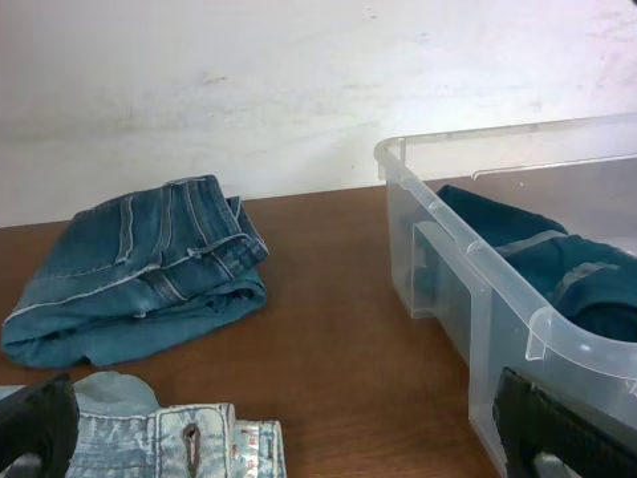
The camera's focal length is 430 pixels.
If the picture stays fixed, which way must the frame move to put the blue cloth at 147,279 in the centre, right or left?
left

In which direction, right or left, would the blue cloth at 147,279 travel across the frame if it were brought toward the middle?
right

